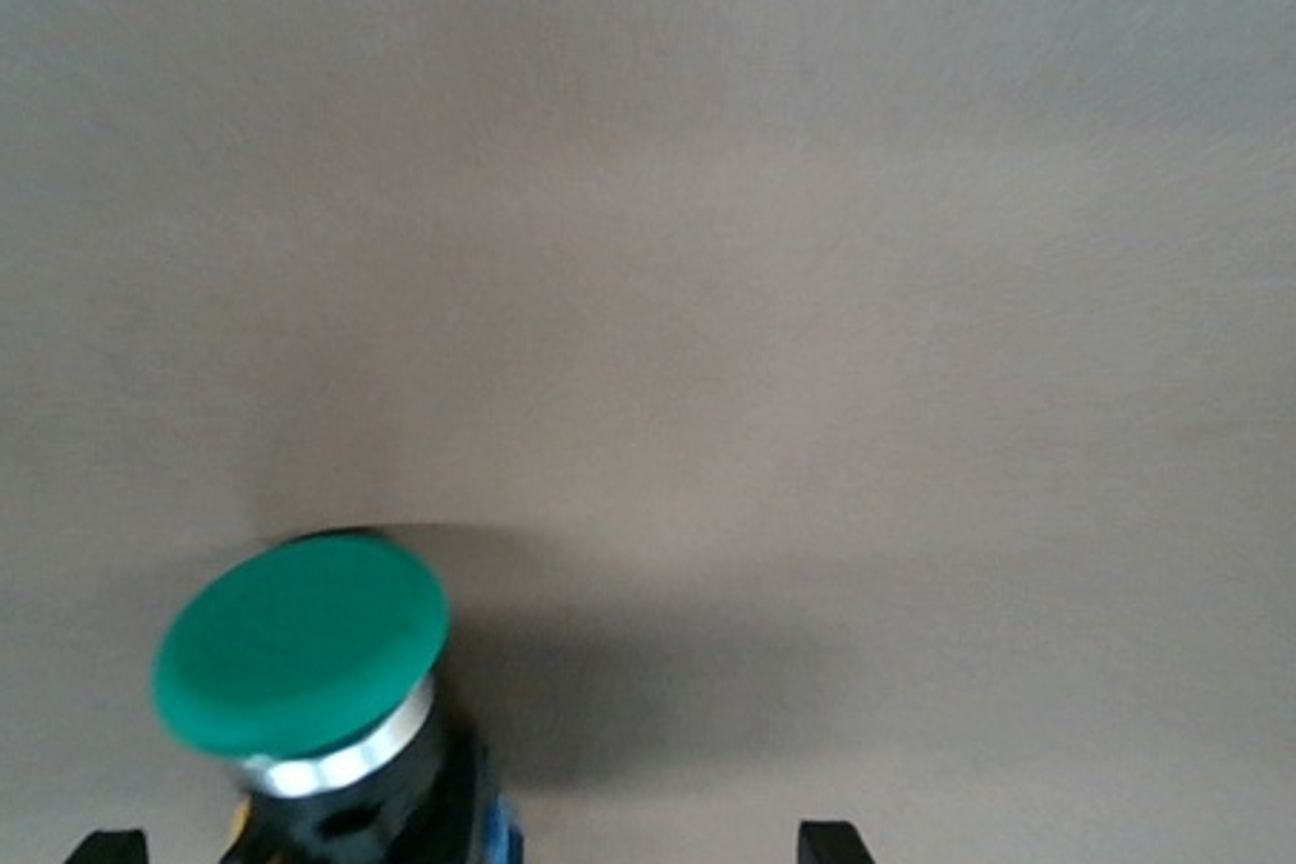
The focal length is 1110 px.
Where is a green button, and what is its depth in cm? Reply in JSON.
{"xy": [307, 642], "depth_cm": 14.4}
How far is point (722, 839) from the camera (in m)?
0.190
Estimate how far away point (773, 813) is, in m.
0.187
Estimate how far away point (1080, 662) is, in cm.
17.3
